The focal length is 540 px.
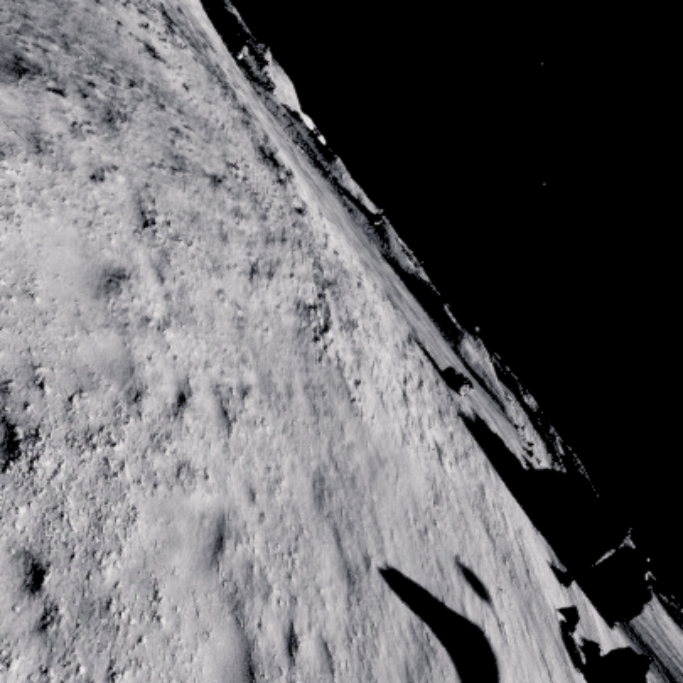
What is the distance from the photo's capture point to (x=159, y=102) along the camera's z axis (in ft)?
48.4

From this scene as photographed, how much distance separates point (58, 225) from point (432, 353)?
37.7 meters

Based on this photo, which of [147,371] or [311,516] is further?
[311,516]

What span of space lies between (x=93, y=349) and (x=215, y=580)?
344 centimetres

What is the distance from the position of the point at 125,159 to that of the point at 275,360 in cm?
517

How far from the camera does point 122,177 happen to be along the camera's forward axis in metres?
10.6

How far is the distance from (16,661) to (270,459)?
5794mm

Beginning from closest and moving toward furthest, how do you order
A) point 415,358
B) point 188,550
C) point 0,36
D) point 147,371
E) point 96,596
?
point 96,596
point 188,550
point 147,371
point 0,36
point 415,358

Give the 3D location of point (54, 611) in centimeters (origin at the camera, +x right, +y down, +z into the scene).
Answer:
(-260, 247, 511)

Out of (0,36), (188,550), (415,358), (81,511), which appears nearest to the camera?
(81,511)

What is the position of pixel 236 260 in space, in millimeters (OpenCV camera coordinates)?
(-2553, -2001, 13738)

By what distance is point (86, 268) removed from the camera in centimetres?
825

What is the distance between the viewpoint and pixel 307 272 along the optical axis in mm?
18874

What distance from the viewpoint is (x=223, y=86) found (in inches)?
983

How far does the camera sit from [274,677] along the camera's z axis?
7139 millimetres

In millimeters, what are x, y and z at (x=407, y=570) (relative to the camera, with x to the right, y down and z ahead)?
(1697, 5831, 13473)

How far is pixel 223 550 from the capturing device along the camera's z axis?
24.9ft

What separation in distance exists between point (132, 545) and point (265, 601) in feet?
8.12

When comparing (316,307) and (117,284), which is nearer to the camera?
(117,284)

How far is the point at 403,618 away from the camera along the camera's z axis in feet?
38.8

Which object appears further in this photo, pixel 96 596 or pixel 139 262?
pixel 139 262

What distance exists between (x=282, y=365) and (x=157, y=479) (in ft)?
20.1

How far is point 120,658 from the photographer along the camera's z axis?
5.41 metres
